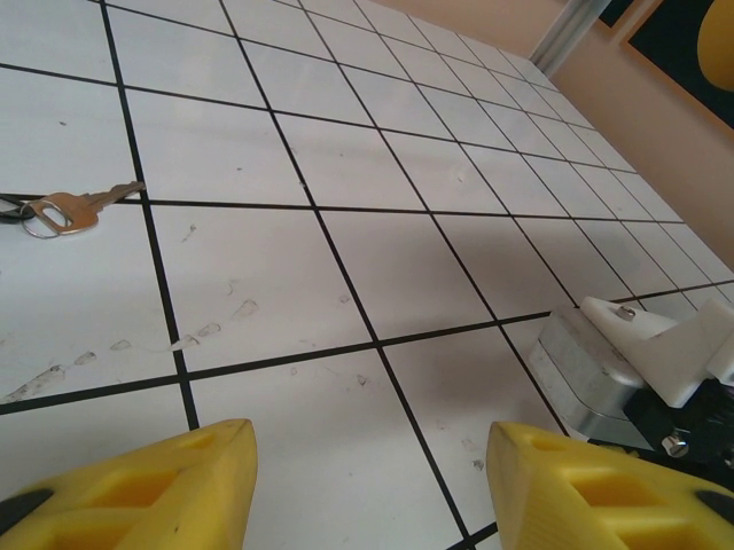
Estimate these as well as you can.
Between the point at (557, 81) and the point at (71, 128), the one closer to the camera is the point at (71, 128).
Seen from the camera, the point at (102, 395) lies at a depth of 17 cm.
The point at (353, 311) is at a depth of 25 cm.
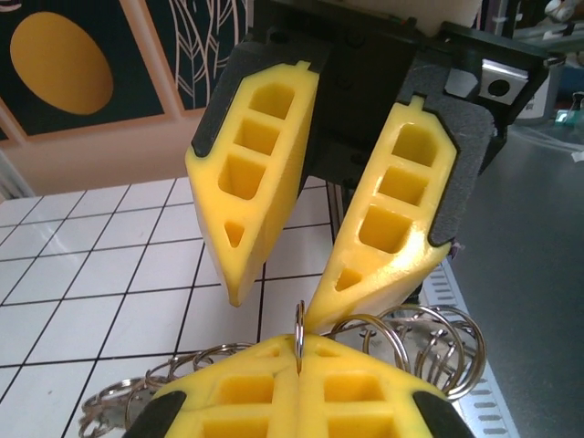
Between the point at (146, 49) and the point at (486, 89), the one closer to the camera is the point at (486, 89).
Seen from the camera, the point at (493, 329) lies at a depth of 38 cm.
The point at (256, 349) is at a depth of 8 cm.
